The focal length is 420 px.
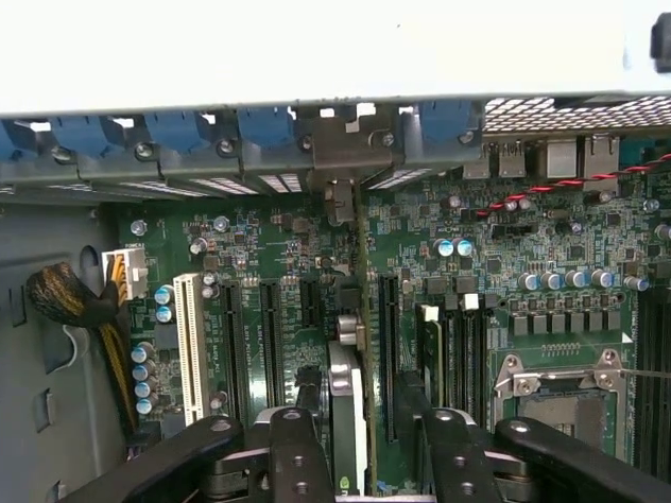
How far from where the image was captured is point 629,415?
0.769 feet

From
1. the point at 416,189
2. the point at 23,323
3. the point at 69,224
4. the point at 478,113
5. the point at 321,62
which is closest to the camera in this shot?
the point at 321,62

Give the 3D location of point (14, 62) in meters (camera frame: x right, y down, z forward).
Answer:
(-0.048, -0.028, 0.062)

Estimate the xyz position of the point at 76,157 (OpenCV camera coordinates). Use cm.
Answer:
(-6.4, -2.3, 10.3)

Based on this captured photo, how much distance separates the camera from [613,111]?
153 millimetres

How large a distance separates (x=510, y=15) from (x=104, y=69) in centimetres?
6.3

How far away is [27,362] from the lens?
150 mm

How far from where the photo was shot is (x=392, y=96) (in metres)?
0.067

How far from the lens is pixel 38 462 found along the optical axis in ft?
0.505

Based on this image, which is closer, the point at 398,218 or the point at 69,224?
the point at 69,224

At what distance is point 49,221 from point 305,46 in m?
0.152

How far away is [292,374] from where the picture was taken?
0.728 feet

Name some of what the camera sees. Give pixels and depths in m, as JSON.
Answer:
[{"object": "processor socket", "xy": [557, 395], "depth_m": 0.229}, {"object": "gpu", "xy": [350, 422], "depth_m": 0.150}]

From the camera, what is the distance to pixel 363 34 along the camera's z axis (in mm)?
64

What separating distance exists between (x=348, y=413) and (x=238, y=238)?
0.107 metres

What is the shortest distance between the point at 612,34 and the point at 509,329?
18.4 cm

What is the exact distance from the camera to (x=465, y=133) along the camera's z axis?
0.352 ft

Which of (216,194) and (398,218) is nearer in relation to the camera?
(216,194)
